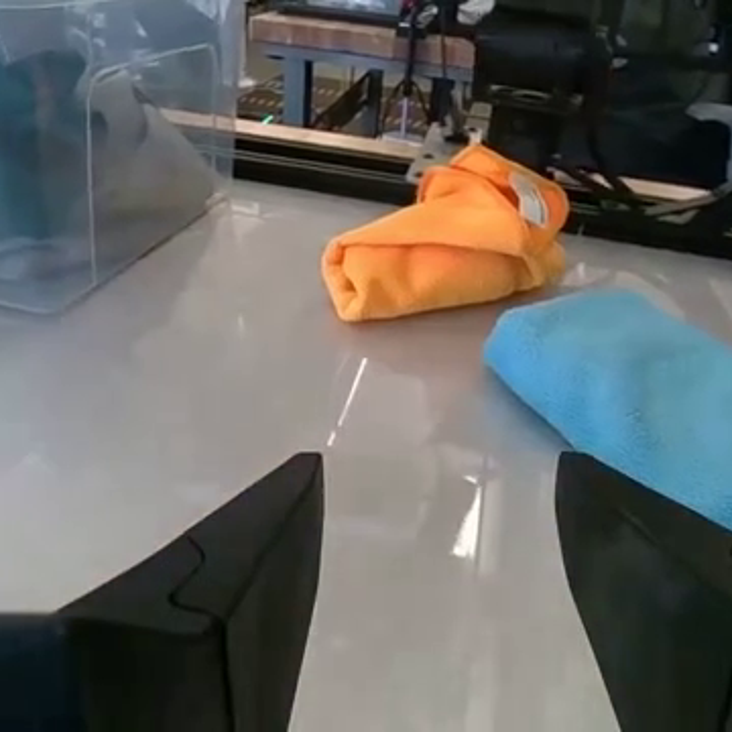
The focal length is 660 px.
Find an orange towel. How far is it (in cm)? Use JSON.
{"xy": [466, 251], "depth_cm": 35.4}
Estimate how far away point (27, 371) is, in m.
0.292
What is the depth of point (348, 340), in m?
0.339
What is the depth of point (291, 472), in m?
0.096
